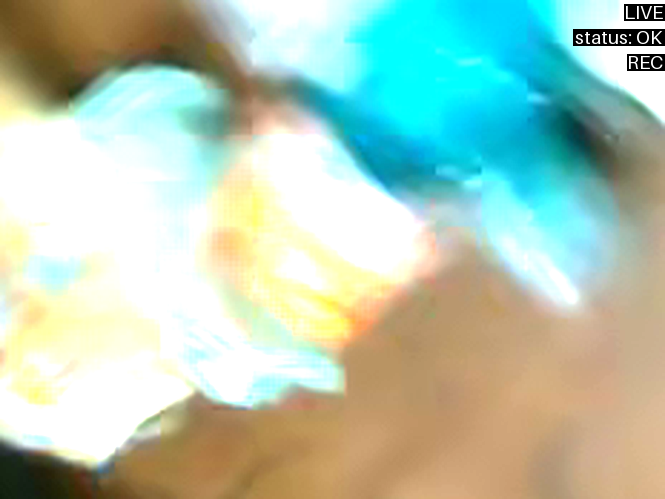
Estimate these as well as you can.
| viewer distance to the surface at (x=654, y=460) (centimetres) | 27 |
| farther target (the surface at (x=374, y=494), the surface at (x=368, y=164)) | surface at (x=374, y=494) |
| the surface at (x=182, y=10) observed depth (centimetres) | 29 |
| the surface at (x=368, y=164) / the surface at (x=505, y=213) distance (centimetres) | 4 |
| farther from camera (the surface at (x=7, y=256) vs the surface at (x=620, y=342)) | surface at (x=7, y=256) |
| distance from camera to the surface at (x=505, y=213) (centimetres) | 22 |
